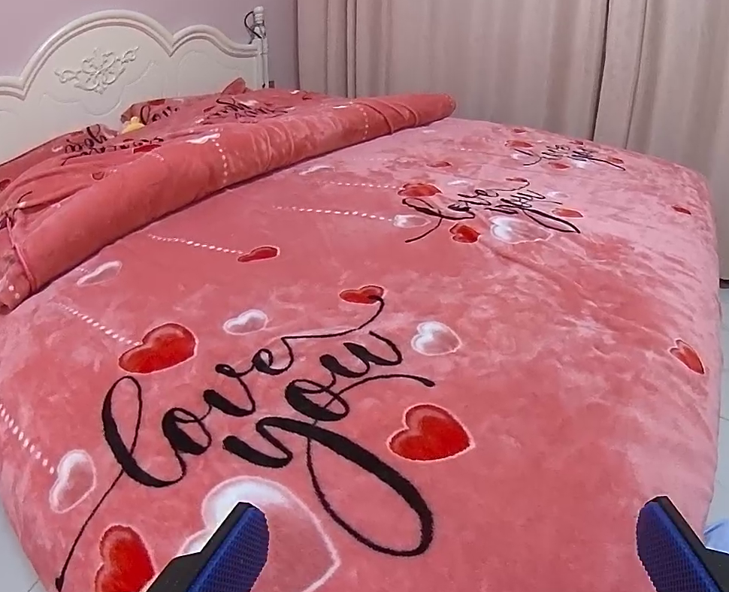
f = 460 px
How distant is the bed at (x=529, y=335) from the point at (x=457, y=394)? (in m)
0.107 m

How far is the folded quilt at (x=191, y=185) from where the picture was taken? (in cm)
90.9 cm

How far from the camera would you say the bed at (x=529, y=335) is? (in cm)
40.8 cm

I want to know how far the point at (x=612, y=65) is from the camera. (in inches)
56.3 in

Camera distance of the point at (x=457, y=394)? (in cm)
35.0 cm

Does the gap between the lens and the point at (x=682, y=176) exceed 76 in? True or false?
False

